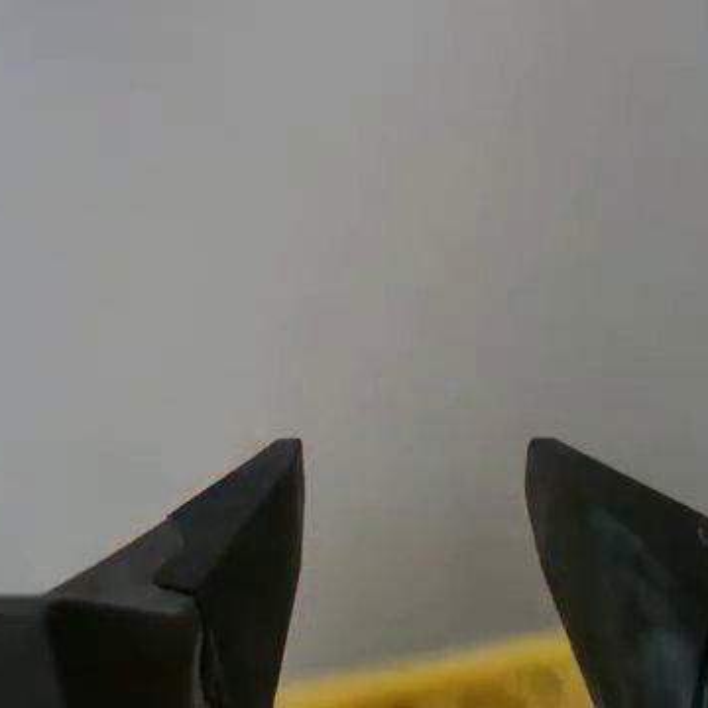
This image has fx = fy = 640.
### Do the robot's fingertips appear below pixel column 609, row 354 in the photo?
Yes.

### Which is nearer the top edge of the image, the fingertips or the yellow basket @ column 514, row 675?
The fingertips are nearer the top of the image than the yellow basket @ column 514, row 675.

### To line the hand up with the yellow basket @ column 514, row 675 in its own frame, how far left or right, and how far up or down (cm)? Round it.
You'd move 3 centimetres to the right and 7 centimetres down.

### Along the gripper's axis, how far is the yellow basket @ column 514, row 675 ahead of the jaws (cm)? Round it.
About 2 centimetres, forward only.

